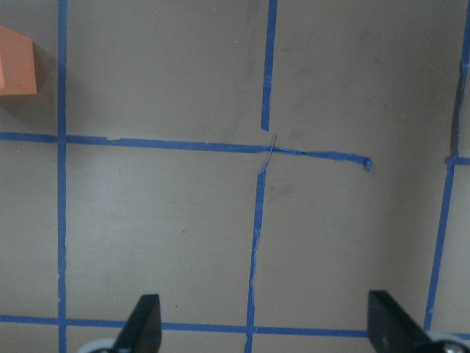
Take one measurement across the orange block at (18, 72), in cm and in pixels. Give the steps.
Real span: about 6.5 cm
Edges: (18, 34), (18, 94)
Apparent span = 94 - 34 = 60 px
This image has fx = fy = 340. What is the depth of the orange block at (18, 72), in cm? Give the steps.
Distance = focal length * real span / apparent span = 340 * 6.5 / 60 = 36.8 cm
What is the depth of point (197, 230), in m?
0.426
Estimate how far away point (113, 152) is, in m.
0.410
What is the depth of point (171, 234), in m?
0.426
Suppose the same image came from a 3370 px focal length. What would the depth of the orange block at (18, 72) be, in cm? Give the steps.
Distance = focal length * real span / apparent span = 3370 * 6.5 / 60 = 365.1 cm
